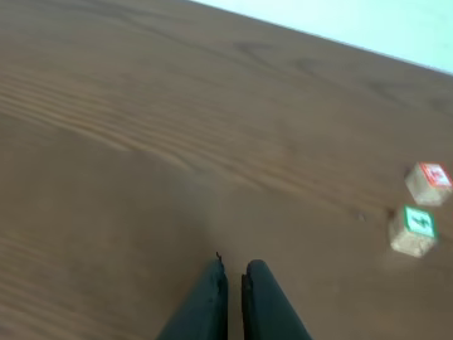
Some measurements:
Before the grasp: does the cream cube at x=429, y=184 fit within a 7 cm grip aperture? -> yes
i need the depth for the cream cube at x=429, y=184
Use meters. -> about 0.414 m
